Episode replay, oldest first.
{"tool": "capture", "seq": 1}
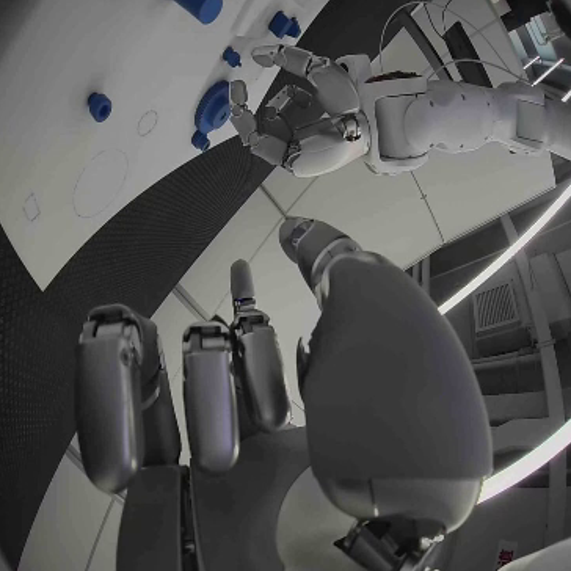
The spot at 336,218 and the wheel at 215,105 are 1.10 meters apart.
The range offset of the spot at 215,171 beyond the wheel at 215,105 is 0.22 meters.
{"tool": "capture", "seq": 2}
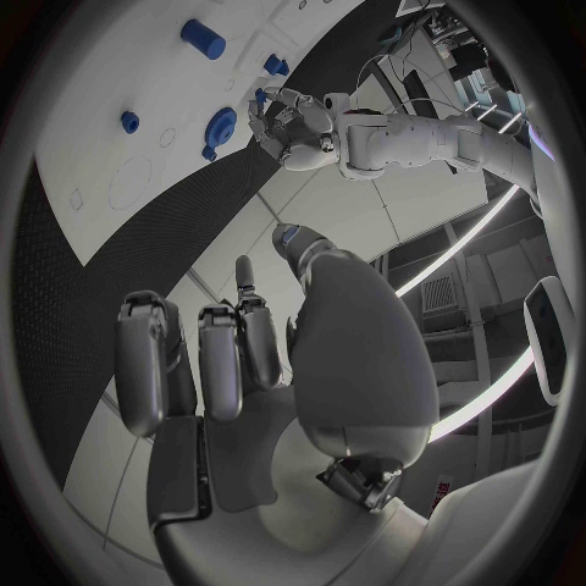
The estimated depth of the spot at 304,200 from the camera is 1.15 meters.
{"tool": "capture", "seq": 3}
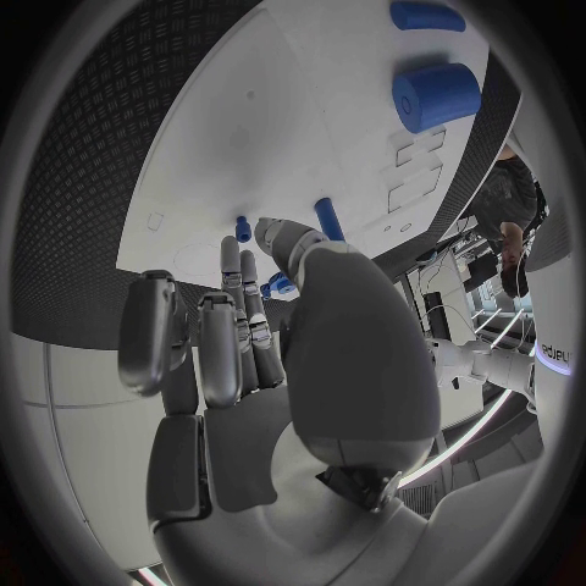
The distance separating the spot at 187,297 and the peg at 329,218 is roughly 0.25 meters.
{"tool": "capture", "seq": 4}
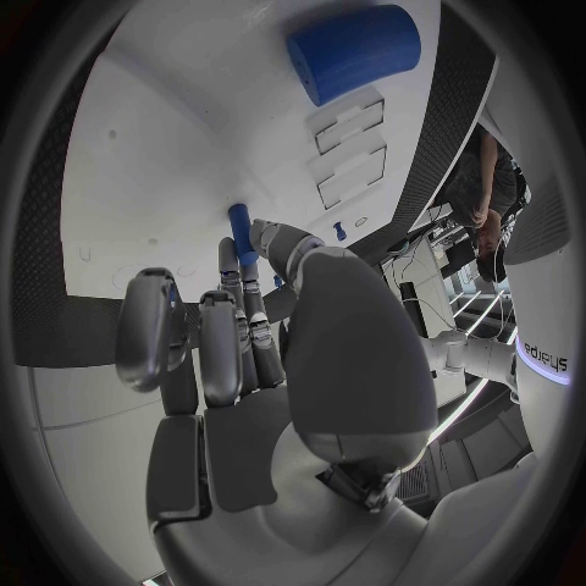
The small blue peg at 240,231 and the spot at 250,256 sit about 0.02 meters from each other.
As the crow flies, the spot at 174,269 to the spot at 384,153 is 0.24 meters.
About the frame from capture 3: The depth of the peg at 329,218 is 0.14 meters.
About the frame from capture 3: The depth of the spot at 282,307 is 0.50 meters.
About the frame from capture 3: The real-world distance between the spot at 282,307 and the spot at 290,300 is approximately 0.06 meters.
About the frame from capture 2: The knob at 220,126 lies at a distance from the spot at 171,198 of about 0.15 meters.
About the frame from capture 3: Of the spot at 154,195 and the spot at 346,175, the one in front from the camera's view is the spot at 154,195.
